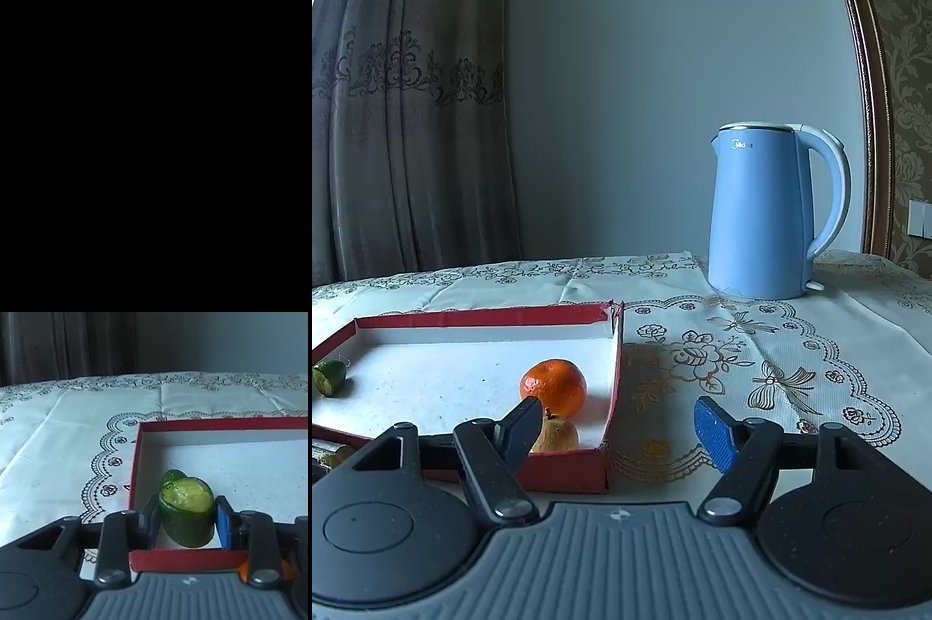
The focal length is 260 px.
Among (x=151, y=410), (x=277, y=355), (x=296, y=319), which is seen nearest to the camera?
(x=151, y=410)

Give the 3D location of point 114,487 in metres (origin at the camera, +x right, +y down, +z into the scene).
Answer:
(-0.042, 0.022, 0.271)

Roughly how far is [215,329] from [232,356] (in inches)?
5.83

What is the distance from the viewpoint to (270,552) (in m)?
0.07

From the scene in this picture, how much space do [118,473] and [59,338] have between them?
724 mm

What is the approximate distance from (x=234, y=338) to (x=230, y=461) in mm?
971

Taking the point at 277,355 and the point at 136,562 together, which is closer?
the point at 136,562

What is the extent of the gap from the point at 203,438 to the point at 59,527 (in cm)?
25.1

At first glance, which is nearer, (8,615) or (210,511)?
(8,615)

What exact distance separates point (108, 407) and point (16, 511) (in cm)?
25.3

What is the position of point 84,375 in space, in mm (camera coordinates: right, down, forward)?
(-277, -343, 950)

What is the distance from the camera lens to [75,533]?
0.09 meters

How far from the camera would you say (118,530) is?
0.09 m

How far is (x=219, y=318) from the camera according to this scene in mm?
1008

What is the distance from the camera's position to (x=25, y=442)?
0.35m

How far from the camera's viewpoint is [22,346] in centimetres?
65.7

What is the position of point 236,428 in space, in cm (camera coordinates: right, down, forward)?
(10.3, -4.6, 31.6)

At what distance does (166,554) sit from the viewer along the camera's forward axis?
0.543ft

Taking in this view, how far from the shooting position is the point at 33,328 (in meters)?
0.68

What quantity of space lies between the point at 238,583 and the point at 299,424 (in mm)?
318

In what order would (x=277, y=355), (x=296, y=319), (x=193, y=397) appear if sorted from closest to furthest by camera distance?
(x=193, y=397) < (x=296, y=319) < (x=277, y=355)

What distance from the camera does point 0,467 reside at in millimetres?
304

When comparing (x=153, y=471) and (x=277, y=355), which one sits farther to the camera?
(x=277, y=355)
